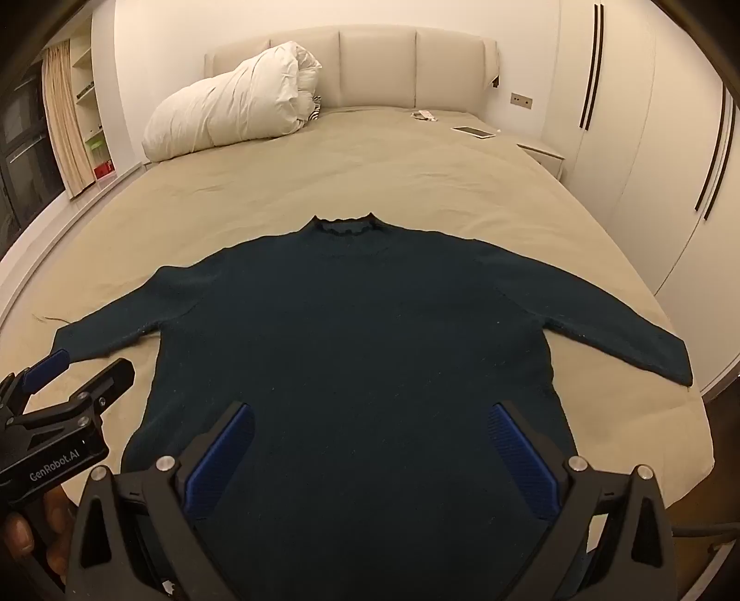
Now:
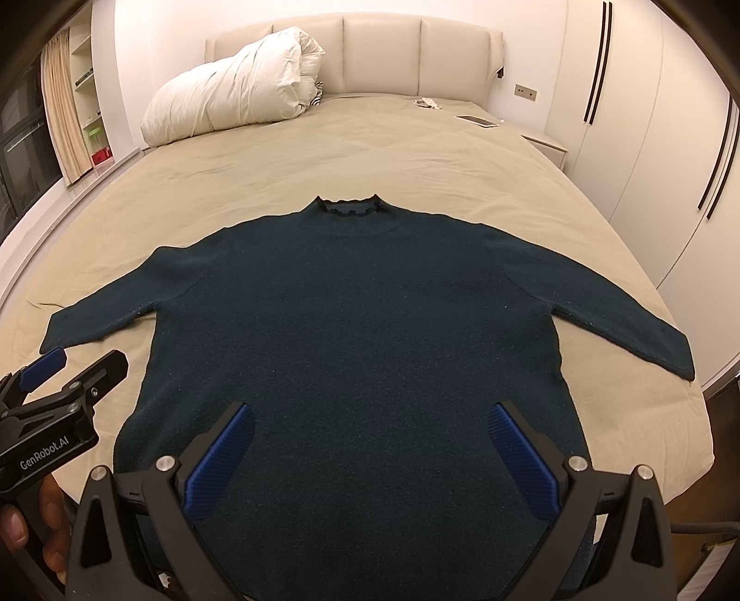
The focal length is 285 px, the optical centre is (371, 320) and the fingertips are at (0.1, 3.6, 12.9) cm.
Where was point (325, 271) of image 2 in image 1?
[323, 292]
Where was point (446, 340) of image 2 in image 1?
[439, 359]
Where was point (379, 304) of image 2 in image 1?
[375, 324]
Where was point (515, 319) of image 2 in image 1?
[507, 335]
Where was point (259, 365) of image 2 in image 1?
[260, 382]
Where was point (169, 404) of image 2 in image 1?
[174, 420]
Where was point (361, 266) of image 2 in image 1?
[358, 287]
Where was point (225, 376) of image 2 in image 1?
[229, 394]
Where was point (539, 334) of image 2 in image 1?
[530, 348]
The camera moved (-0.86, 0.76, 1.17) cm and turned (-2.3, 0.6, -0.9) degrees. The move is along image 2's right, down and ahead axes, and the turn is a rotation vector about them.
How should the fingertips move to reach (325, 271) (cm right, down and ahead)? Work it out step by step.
In image 1: (323, 292)
Lens distortion: small
Without the rotation = (323, 292) rotated by (2.3, -0.6, 0.9) degrees = (320, 280)
Disparity in y = 280 - 271 = 9 px, too small to triangulate
Estimated depth: about 32.3 cm
Right of the camera = (x - centre x) * depth / focal length = (325 - 371) * 32.3 / 285 = -5.2 cm
Down from the camera = (y - centre y) * depth / focal length = (271 - 320) * 32.3 / 285 = -5.6 cm
From the fingertips = (right, down, depth) - fingertips = (-5.2, -5.6, 32.3) - (0.1, 3.6, 12.9) = (-5.3, -9.2, 19.4) cm
Between the fingers? no
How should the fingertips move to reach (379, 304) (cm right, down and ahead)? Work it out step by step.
In image 1: (375, 324)
Lens distortion: small
Without the rotation = (375, 324) rotated by (2.3, -0.6, 0.9) degrees = (372, 313)
Disparity in y = 313 - 304 = 9 px, too small to triangulate
Estimated depth: about 29.5 cm
Right of the camera = (x - centre x) * depth / focal length = (379 - 371) * 29.5 / 285 = 0.8 cm
Down from the camera = (y - centre y) * depth / focal length = (304 - 320) * 29.5 / 285 = -1.7 cm
From the fingertips = (right, down, depth) - fingertips = (0.8, -1.7, 29.5) - (0.1, 3.6, 12.9) = (0.7, -5.3, 16.6) cm
Between the fingers? no
